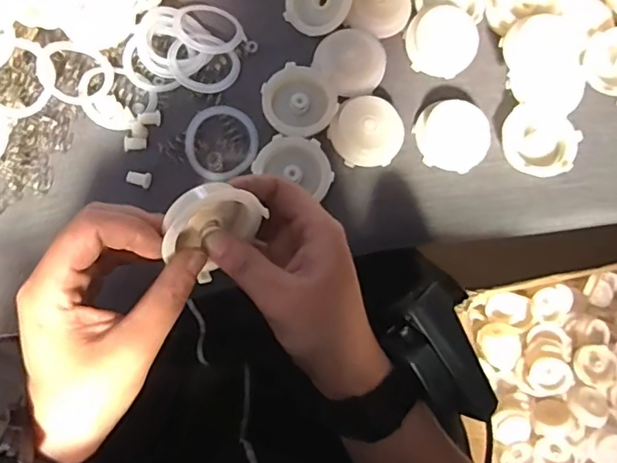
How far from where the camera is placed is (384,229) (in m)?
0.400

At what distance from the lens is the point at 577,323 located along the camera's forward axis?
813 millimetres

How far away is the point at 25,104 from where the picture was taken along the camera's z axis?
1.251 feet

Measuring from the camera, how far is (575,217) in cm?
40.8

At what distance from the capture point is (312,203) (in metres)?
0.279

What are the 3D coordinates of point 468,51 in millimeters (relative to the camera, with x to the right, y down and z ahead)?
(123, -140, 411)

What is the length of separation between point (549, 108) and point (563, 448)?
1.781ft

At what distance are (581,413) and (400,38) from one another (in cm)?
59.8

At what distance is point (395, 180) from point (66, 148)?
0.242 metres

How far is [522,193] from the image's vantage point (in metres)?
0.405

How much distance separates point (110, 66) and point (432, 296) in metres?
0.282

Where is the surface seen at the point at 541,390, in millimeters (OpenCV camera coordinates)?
(318, 215, 777)

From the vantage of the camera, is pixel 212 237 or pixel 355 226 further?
pixel 355 226

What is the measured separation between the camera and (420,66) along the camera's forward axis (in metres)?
0.416

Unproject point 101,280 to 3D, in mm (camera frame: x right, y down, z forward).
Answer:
(-112, 25, 288)

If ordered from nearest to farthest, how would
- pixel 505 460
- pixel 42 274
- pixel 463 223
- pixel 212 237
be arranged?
pixel 42 274 < pixel 212 237 < pixel 463 223 < pixel 505 460

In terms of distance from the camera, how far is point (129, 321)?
0.243 meters

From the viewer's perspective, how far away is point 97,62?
39.3cm

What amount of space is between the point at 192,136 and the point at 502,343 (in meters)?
0.603

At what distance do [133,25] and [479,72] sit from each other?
267 mm

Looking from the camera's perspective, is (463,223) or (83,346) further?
(463,223)

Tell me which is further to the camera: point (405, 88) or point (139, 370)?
point (405, 88)

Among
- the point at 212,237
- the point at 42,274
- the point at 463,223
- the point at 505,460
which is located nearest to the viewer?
the point at 42,274
